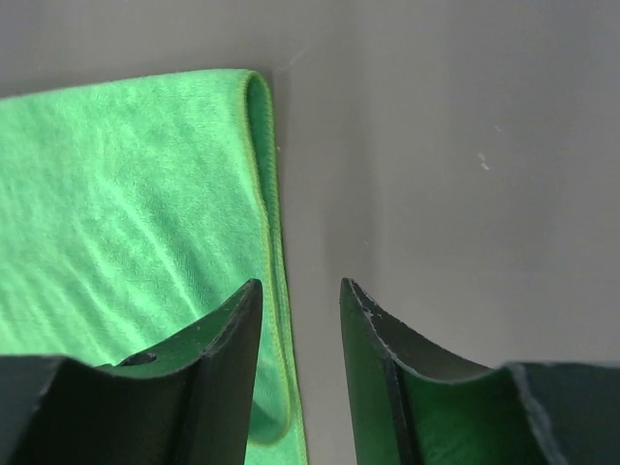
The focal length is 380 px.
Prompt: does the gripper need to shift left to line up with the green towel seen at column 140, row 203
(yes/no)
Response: Yes.

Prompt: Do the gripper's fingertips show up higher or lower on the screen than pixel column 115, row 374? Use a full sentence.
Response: The gripper's fingertips are higher in the camera image.

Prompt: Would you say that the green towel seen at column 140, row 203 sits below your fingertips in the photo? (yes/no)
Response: No.

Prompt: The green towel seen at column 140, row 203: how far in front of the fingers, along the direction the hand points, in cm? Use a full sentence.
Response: Depth-wise, along the approach, the green towel seen at column 140, row 203 lies in front of the fingers by 9.3 cm.

